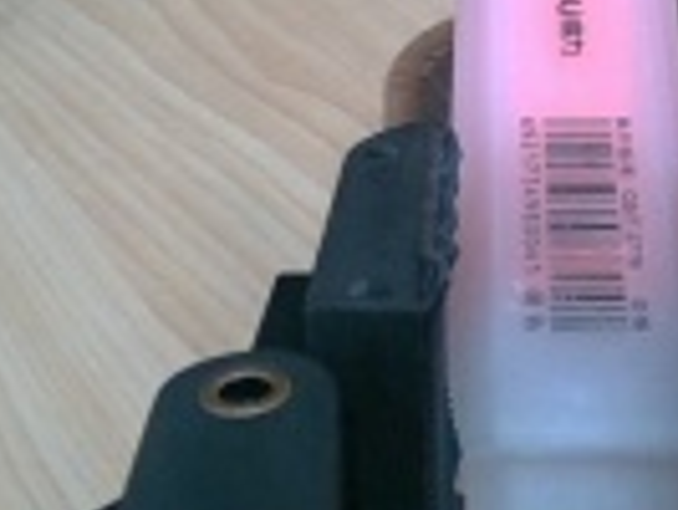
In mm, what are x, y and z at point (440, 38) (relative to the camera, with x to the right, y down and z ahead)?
(24, -51, 258)

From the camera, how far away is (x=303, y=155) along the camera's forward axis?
310 mm

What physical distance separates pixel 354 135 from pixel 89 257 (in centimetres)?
7.7

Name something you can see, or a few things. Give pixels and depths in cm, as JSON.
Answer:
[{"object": "orange highlighter", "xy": [568, 84], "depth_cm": 9.6}]

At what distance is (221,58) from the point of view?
348mm

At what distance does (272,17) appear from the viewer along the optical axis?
357 millimetres

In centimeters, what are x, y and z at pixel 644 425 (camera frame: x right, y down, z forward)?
(2.3, 1.3, 8.2)

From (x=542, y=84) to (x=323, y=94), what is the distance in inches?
9.15

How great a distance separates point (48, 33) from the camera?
1.250ft

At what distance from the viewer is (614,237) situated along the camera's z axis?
8.9 centimetres

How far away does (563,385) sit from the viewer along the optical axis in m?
0.08

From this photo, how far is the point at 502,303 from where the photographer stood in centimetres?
8.8

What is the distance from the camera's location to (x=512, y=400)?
8.5cm
